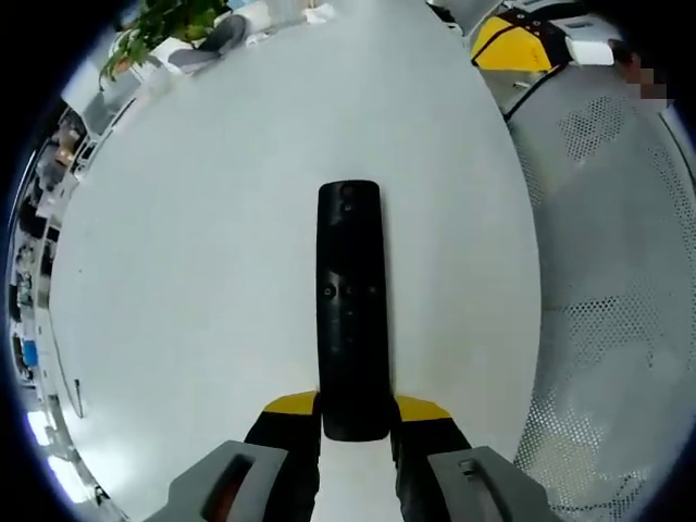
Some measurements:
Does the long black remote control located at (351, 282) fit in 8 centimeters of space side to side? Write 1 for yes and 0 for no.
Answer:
1
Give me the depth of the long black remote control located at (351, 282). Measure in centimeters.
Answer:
Approx. 11.5 centimeters
